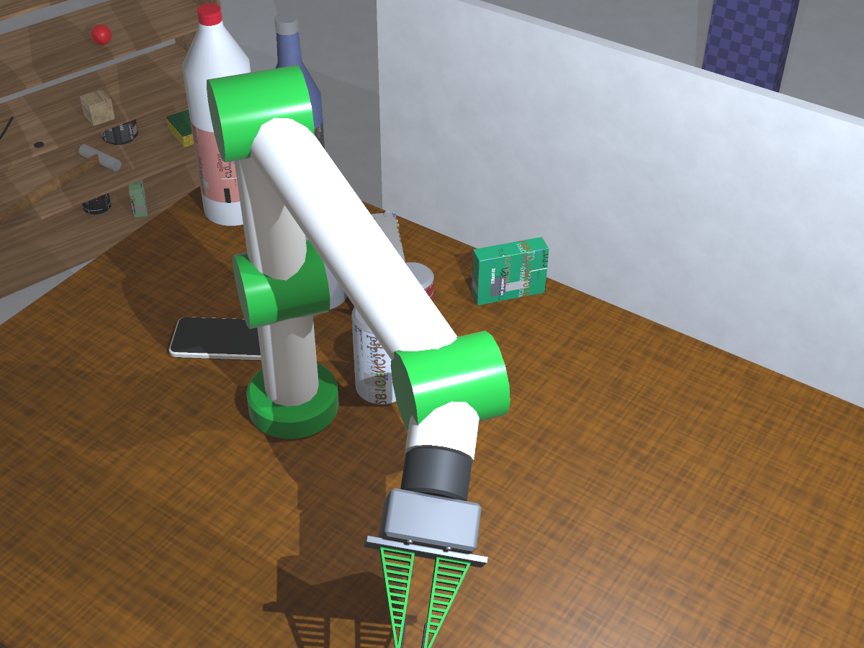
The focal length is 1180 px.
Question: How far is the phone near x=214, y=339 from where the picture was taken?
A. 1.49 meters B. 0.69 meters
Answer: A

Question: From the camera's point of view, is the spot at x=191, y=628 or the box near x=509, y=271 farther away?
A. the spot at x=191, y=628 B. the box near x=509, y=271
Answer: B

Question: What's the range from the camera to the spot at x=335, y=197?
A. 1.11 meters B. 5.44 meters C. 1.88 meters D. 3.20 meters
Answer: A

